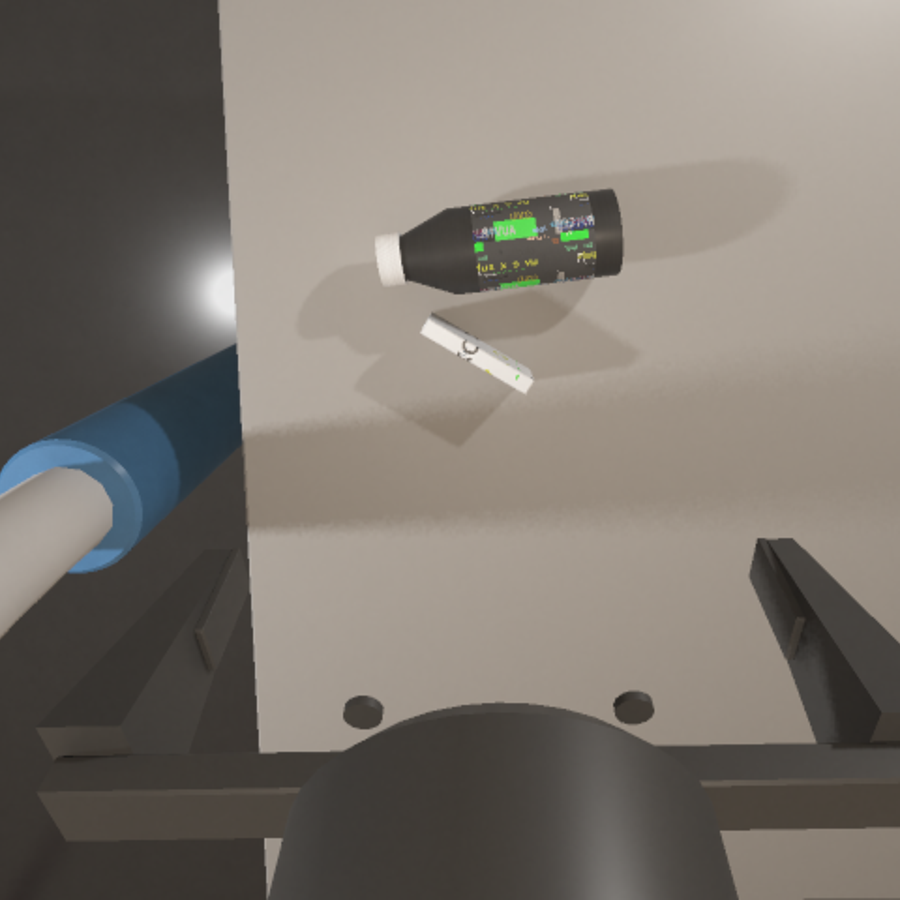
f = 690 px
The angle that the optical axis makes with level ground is 72 degrees.
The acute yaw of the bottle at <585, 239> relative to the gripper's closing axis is 6 degrees.
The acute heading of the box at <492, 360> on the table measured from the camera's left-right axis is 30 degrees.
